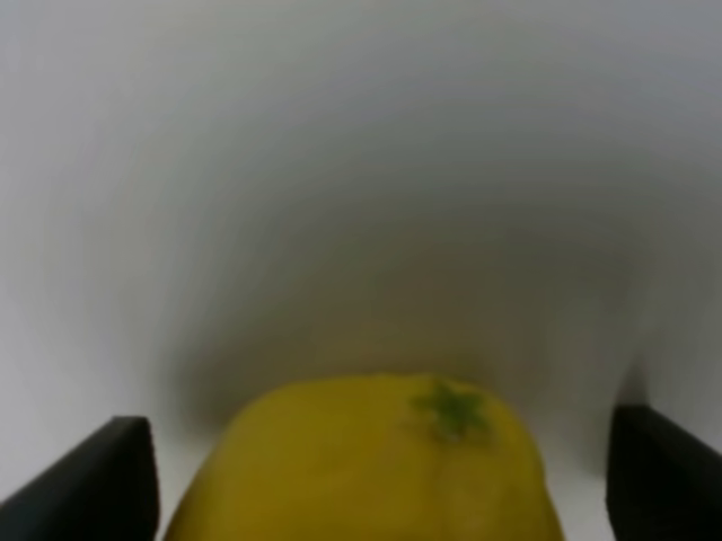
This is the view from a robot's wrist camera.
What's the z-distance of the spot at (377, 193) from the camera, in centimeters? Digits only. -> 10.2
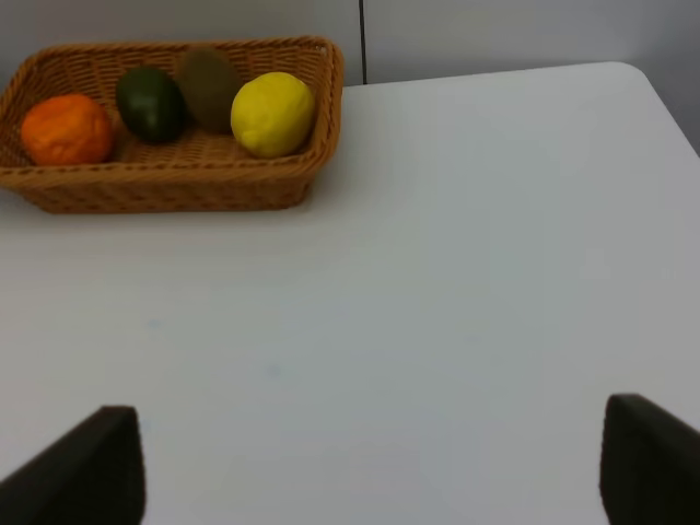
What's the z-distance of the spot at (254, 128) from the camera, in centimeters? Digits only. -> 51.5
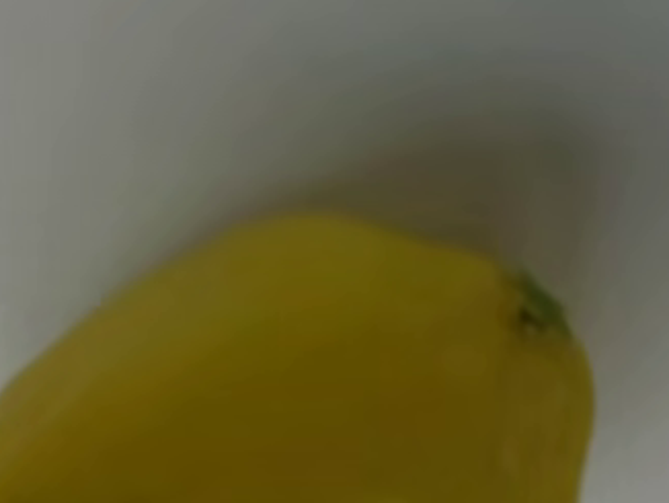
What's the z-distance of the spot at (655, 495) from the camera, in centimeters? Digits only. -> 18.6
